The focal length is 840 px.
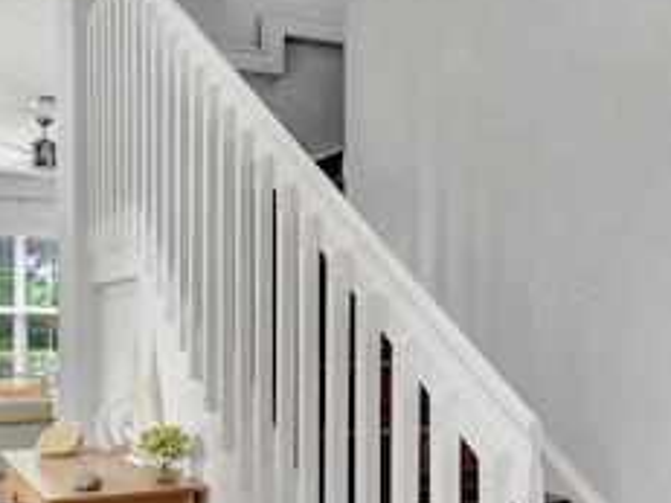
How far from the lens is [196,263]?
8.03 ft

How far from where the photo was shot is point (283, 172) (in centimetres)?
197

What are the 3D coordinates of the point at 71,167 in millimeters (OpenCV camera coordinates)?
(-1150, -357, 3551)

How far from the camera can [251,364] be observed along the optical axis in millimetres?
2112

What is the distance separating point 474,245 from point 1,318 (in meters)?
6.52

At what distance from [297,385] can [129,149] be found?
1.47 m

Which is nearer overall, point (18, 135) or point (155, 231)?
point (155, 231)

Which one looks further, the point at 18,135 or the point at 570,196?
the point at 18,135

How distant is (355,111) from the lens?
3.43m

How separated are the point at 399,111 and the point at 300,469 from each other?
1.67 meters

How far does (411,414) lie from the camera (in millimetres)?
1524

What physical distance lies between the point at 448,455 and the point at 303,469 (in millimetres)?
499

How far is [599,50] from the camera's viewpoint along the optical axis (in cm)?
244

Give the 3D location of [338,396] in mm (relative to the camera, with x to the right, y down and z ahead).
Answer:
(-1, 307, 1744)

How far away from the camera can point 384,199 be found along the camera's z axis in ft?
10.5

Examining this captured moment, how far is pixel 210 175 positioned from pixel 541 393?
115 cm

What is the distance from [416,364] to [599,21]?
1.35 m

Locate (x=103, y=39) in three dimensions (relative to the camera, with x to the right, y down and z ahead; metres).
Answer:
(-0.95, -0.84, 3.37)

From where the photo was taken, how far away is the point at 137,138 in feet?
9.74

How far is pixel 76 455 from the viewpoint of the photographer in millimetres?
2783
